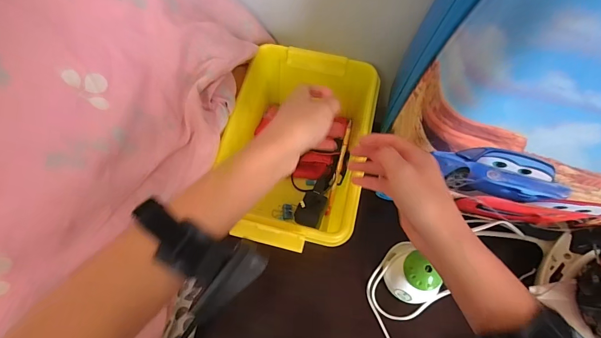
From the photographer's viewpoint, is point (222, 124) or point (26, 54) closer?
point (26, 54)

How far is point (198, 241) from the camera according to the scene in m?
0.239

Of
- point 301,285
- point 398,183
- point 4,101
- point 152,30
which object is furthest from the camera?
point 301,285

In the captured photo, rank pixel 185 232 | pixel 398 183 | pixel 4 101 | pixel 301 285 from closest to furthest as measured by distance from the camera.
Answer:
pixel 185 232, pixel 398 183, pixel 4 101, pixel 301 285

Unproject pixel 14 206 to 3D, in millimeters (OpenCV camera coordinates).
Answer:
(-256, 33, 295)

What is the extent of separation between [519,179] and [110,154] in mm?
431

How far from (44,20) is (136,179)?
18.1 centimetres

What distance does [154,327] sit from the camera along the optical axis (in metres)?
0.352

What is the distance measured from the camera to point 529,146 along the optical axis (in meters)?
0.292

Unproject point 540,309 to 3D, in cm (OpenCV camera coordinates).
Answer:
(16.9, 9.9, 23.2)

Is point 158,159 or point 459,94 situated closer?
point 459,94

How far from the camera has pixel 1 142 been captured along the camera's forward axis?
30.4 centimetres

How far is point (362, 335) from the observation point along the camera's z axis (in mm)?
594

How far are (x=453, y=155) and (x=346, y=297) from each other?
0.390 metres

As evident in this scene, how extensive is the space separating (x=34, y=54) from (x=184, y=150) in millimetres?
166

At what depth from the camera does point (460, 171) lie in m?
0.367

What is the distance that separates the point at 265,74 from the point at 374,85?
173mm

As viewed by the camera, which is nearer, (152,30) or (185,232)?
(185,232)

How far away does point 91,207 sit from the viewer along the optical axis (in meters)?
0.324

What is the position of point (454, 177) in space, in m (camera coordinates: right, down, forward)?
(0.176, 0.009, 0.378)

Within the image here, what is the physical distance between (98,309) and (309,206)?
0.366m

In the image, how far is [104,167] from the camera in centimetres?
33.5

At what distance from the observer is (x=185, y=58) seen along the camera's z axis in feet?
1.287
